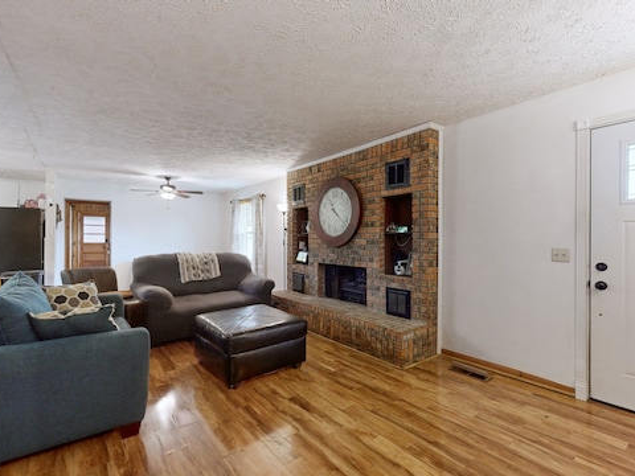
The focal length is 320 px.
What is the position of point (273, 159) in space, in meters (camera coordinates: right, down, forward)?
(-0.64, -1.11, 4.50)

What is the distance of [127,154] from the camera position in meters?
4.09

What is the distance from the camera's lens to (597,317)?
2.51 metres

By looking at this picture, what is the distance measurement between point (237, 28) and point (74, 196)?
6063 mm

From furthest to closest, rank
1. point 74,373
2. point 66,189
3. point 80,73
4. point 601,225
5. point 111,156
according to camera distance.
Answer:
1. point 66,189
2. point 111,156
3. point 601,225
4. point 80,73
5. point 74,373

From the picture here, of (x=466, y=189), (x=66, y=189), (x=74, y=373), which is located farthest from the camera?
(x=66, y=189)

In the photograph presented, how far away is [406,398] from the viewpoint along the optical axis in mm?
2462

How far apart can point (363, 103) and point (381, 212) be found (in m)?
1.32

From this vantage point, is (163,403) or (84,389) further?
(163,403)

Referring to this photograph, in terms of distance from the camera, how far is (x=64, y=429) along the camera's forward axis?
169 cm

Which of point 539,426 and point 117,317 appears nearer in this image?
point 539,426

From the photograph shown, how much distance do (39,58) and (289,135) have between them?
7.04 ft

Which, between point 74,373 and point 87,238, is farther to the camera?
point 87,238

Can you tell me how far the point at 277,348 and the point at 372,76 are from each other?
7.49 ft

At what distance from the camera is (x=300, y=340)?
2945mm

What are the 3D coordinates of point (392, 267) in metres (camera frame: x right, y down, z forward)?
(0.85, 0.35, 3.78)

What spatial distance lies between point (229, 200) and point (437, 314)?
18.6 feet

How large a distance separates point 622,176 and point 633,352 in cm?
122

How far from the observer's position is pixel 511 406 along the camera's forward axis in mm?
2391

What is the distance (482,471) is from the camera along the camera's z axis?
1722 mm

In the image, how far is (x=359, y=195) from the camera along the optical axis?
3.95m

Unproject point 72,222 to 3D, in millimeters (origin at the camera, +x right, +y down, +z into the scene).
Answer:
(-4847, -298, 6022)

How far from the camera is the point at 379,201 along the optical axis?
3727mm
